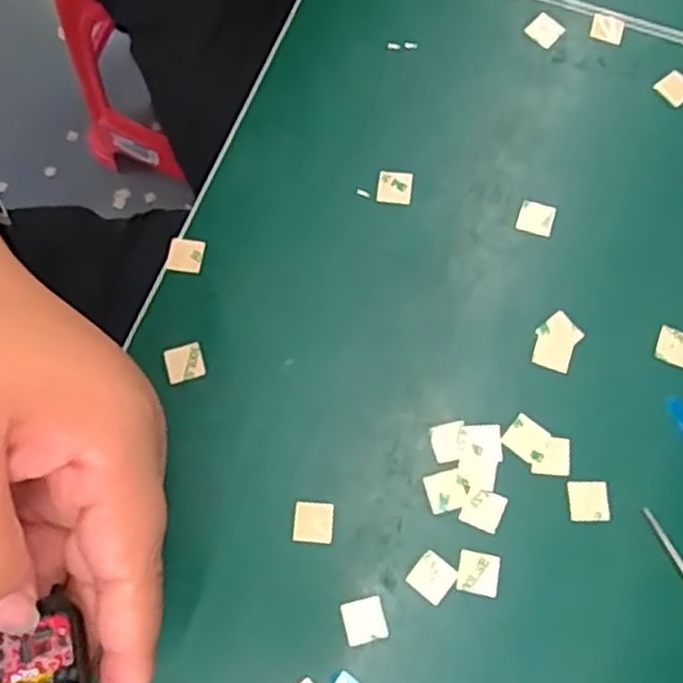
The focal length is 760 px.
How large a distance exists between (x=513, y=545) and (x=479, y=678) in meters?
0.05

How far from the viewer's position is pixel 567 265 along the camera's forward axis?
34.3cm

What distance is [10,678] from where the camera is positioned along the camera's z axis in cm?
21.0

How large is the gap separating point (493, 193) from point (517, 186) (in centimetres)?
1.2

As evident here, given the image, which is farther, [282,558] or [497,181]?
[497,181]

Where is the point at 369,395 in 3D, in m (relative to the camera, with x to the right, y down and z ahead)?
(0.012, 0.023, 0.322)

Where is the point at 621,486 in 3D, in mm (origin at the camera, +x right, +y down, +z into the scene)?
(113, 58, 311)

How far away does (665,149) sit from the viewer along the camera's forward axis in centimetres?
36.5

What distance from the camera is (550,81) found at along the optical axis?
37.3 centimetres

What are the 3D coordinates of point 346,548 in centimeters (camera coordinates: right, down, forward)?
(0.2, 8.2, 30.3)

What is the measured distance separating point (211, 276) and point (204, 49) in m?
0.40

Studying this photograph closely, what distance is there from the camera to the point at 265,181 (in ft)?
1.16

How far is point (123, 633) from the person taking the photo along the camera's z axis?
0.21m

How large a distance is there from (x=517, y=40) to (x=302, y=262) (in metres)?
0.16

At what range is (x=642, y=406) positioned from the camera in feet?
1.06

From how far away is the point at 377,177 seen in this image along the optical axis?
35.5 cm

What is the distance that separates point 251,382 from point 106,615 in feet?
0.44

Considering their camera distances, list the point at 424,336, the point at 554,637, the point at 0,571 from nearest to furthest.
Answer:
the point at 0,571 < the point at 554,637 < the point at 424,336

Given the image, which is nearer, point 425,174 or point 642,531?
point 642,531

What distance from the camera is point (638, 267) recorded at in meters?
0.35

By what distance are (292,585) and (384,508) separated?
47 mm

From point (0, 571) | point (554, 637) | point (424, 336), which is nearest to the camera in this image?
point (0, 571)

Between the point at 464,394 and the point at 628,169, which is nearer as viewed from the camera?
the point at 464,394
